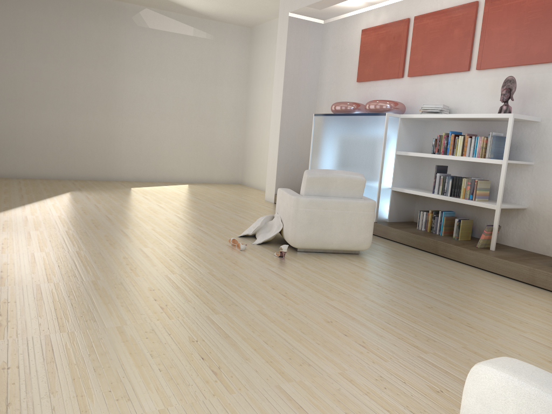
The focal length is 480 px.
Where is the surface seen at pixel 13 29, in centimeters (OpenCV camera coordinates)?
(-478, -324, 871)

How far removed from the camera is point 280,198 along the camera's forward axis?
17.5 ft

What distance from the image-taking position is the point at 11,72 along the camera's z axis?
8.80 metres

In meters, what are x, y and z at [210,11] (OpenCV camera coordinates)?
(-1.33, -3.97, 9.72)

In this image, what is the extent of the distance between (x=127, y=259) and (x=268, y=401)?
96.3 inches

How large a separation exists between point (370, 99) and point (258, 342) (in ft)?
17.8

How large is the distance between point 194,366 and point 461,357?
4.84ft

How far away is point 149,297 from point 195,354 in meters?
0.90

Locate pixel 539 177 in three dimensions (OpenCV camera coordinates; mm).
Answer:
(2739, -311, 4962)

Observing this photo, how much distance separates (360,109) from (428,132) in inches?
44.6

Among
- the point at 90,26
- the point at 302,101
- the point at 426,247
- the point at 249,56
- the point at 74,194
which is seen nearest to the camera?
the point at 426,247

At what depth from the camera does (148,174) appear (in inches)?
406

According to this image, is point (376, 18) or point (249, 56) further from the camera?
point (249, 56)

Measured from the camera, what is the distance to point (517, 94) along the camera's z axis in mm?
5185

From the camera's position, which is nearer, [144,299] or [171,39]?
[144,299]

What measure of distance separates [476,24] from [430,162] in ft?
5.64

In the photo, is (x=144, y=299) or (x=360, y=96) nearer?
(x=144, y=299)

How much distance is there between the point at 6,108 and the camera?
8.86 meters

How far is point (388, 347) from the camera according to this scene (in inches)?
107

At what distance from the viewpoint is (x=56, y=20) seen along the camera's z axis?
9021 mm

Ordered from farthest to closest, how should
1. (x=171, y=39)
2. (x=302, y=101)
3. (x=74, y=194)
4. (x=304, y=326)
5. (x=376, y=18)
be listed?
(x=171, y=39), (x=302, y=101), (x=74, y=194), (x=376, y=18), (x=304, y=326)

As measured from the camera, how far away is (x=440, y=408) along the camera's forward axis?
2.12 meters

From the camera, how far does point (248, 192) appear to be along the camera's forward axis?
9776 mm
